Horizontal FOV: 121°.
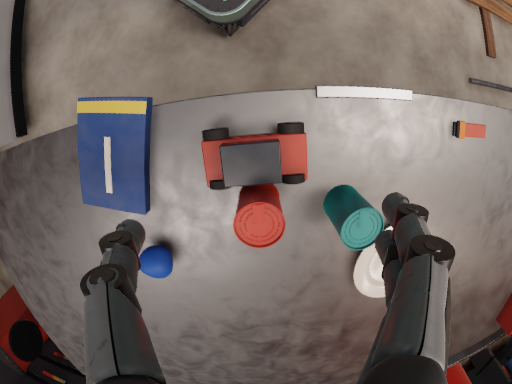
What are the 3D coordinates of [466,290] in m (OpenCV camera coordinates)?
(0.594, 0.278, 0.461)

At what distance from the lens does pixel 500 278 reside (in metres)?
0.46

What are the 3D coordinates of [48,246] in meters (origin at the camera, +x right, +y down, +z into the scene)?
(-0.486, 0.128, 0.412)

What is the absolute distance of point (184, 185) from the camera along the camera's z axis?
0.36 m

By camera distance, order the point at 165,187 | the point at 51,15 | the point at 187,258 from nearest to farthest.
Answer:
the point at 165,187, the point at 187,258, the point at 51,15

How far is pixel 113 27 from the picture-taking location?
0.94 metres

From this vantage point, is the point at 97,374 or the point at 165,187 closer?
the point at 97,374

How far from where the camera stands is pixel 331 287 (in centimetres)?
42.9

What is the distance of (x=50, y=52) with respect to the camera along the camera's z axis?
37.33 inches

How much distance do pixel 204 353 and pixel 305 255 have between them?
1.273ft

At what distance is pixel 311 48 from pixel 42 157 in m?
1.14

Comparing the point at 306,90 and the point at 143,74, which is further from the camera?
the point at 143,74

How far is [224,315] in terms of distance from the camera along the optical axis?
457 millimetres

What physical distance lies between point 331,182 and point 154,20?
121.8 centimetres

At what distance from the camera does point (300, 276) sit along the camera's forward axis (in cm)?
41.8

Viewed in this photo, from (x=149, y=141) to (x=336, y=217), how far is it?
0.939 ft

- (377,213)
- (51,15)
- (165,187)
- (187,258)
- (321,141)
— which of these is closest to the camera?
(377,213)

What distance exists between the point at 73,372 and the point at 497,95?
146.62 inches

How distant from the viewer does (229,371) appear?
0.55 meters

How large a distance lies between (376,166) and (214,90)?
946mm

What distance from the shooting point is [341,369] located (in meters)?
0.55

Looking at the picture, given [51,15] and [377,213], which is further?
[51,15]

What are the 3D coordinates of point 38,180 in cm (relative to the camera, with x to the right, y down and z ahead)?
(-44.6, -2.4, 35.6)
